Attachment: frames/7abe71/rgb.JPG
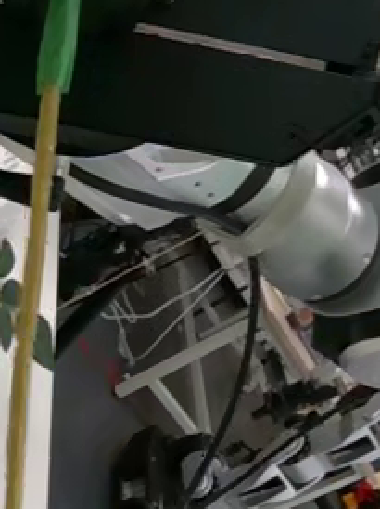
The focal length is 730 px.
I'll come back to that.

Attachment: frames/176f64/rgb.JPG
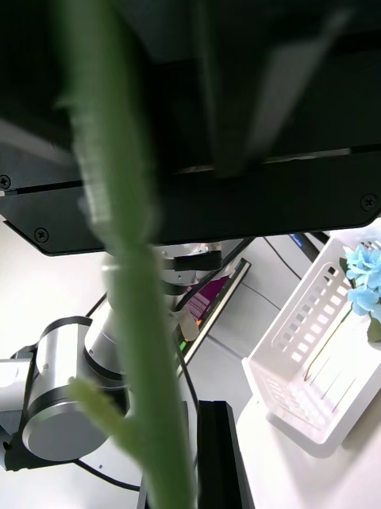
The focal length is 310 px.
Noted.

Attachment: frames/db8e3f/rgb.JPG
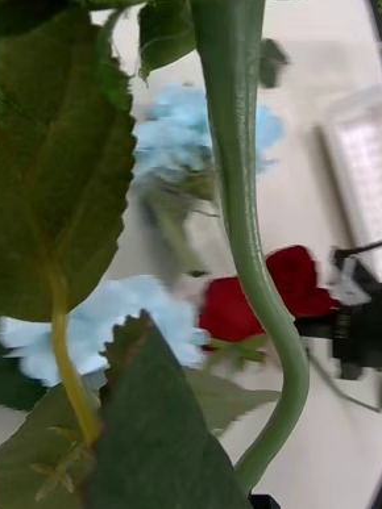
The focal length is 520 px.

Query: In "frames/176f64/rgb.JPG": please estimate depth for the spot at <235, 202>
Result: The distance between the lens and the spot at <235, 202> is 0.08 m.
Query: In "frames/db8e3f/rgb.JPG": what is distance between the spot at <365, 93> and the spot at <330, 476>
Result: The segment joining the spot at <365, 93> and the spot at <330, 476> has a length of 0.49 m.
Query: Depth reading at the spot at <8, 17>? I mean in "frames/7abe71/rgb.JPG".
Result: Seen from the camera, the spot at <8, 17> lies at a depth of 0.13 m.
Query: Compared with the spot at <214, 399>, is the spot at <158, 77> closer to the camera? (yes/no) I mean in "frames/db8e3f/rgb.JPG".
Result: no
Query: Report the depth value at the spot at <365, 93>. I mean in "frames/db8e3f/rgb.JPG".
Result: As far as I can tell, the spot at <365, 93> is 0.67 m from the camera.
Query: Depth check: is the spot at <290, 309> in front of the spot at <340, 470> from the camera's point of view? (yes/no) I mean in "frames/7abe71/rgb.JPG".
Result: no
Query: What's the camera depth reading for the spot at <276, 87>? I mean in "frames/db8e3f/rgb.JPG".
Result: The spot at <276, 87> sits 0.66 m from the camera.
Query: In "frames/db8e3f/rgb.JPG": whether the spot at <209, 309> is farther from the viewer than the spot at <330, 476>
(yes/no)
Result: no
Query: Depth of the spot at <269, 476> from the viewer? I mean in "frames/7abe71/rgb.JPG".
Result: The spot at <269, 476> is at a depth of 2.39 m.
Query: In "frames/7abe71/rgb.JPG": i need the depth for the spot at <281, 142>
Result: Seen from the camera, the spot at <281, 142> lies at a depth of 0.14 m.
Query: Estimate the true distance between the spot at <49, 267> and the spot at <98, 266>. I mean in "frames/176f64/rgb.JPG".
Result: The actual distance between the spot at <49, 267> and the spot at <98, 266> is close to 0.35 m.
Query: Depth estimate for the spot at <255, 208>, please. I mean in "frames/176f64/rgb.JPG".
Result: The camera sees the spot at <255, 208> at a depth of 0.08 m.
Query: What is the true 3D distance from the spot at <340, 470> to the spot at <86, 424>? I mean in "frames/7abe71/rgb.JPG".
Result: The spot at <340, 470> and the spot at <86, 424> sit about 0.95 m from each other.
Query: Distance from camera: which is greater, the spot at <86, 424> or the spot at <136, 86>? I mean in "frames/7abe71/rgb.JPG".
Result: Of the two, the spot at <86, 424> and the spot at <136, 86>, the farther is the spot at <86, 424>.
